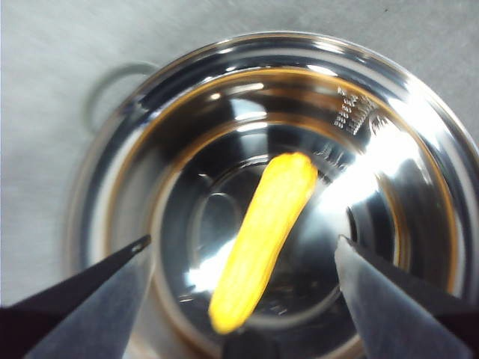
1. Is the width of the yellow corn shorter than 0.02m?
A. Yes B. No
B
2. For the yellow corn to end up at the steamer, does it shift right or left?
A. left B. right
A
